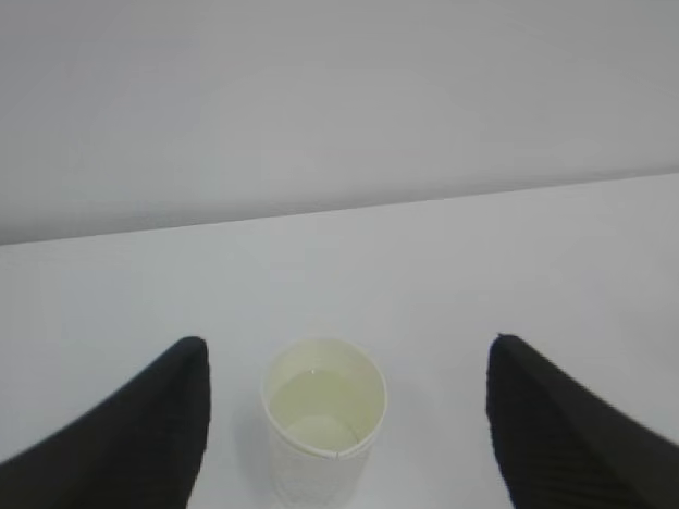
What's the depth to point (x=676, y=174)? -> ~68.0 cm
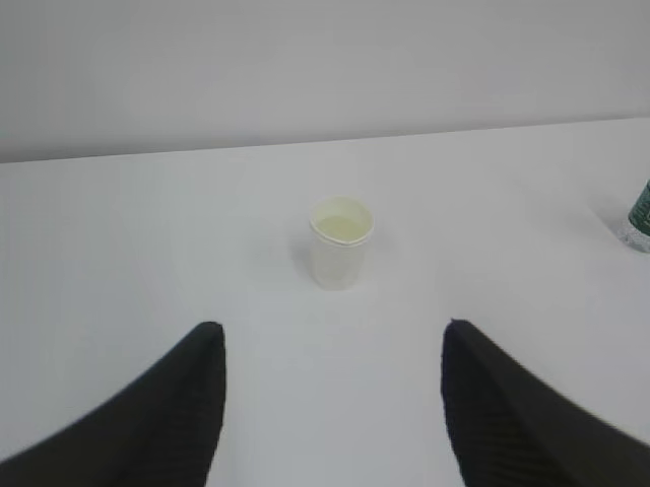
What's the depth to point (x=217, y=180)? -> ~67.6 cm
